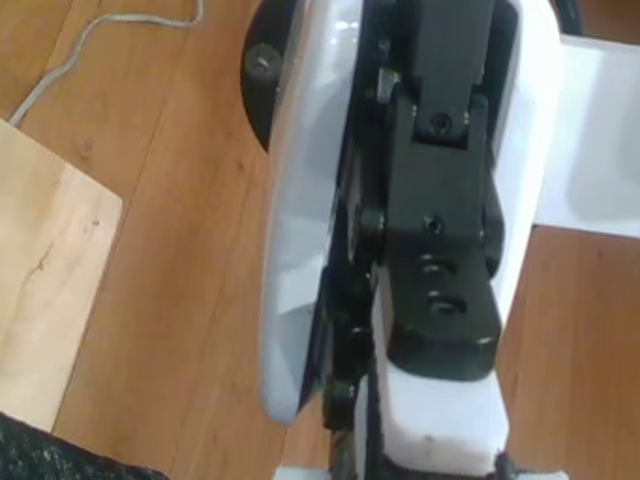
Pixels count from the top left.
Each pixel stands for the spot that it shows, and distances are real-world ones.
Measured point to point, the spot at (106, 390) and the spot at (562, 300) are 4.2ft apart.
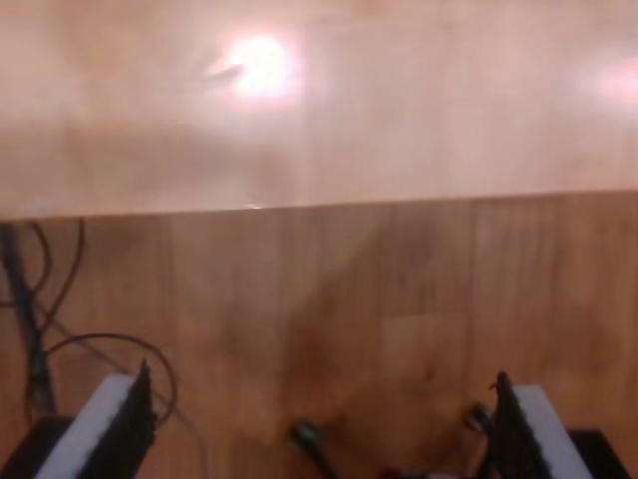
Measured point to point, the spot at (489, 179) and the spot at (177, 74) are 0.7ft apart.
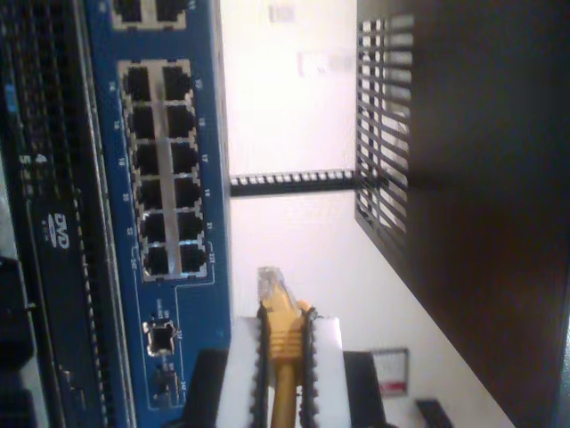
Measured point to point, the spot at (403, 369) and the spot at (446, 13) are 14.7ft apart.
